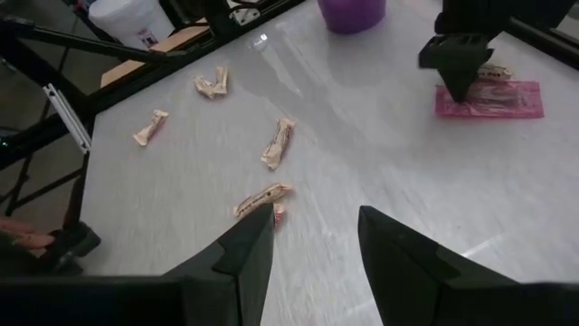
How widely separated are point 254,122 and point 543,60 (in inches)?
15.80

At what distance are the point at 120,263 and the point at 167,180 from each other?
0.447 ft

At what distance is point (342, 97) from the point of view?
45.2 centimetres

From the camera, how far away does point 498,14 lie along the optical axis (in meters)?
0.29

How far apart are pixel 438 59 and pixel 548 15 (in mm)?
105

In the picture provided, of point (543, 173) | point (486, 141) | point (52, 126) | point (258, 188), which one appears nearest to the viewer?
point (543, 173)

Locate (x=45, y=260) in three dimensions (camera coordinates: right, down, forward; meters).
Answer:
(-0.338, 0.133, 0.402)

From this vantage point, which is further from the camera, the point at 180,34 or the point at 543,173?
the point at 180,34

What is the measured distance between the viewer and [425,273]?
0.206ft

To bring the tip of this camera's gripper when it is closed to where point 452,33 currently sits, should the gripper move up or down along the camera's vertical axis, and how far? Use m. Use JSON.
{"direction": "up", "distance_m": 0.160}

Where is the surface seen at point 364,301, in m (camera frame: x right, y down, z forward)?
(0.073, 0.135, 0.290)

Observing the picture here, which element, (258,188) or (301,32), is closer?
(258,188)

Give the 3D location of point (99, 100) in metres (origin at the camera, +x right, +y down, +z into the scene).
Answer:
(-0.439, -0.146, 0.672)

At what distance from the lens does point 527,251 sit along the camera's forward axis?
26.9 cm

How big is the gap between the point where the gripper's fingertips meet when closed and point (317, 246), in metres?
0.24

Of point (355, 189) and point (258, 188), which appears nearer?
point (355, 189)

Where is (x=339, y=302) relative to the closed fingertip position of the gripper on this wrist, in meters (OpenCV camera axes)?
(0.039, 0.121, 0.187)

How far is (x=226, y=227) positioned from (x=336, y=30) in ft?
1.30

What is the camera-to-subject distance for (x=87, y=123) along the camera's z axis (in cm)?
65.2

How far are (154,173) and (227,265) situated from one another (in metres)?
0.48

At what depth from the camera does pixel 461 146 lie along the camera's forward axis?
34.5 cm

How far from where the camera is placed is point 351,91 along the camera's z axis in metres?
0.45

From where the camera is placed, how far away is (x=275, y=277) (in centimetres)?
33.1

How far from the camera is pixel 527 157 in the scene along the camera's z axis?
1.029ft

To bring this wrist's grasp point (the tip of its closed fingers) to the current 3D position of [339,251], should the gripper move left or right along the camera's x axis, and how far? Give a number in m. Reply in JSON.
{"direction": "right", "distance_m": 0.044}

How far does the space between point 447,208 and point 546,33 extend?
10.96 inches

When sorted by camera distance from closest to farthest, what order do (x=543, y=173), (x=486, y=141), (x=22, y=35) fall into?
(x=543, y=173)
(x=486, y=141)
(x=22, y=35)
